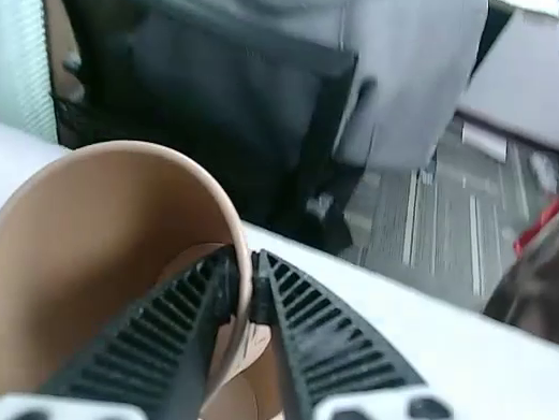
Given point (x=264, y=32) and point (x=326, y=388), the farther one from the lens is point (x=264, y=32).
The z-distance from the camera to point (x=508, y=2) is 127.7 centimetres.
From where the picture was taken, point (x=145, y=346) is about 9.5 centimetres away.
Looking through the camera, point (x=510, y=208) is about 188.2 centimetres away.
In terms of distance to the camera, between point (x=382, y=294) and point (x=436, y=249) the larger belongs to point (x=436, y=249).
The Euclidean distance from point (x=326, y=388) to point (x=382, y=294) measures 42.8 centimetres.
Measured in 3D, the distance from point (x=436, y=249) to point (x=264, y=32) is 126.3 centimetres.
